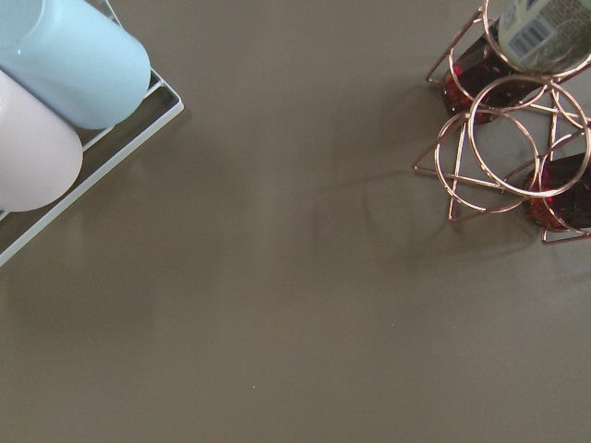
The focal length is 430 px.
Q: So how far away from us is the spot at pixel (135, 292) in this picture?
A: 36 cm
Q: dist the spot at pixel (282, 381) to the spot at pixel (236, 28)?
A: 33 cm
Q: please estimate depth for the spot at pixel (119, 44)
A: 28 cm
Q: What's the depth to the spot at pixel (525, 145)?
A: 42 cm
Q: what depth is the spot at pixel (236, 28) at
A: 41 cm
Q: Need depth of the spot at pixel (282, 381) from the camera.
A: 36 cm
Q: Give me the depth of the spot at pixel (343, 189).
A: 39 cm
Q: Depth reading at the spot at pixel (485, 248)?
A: 40 cm
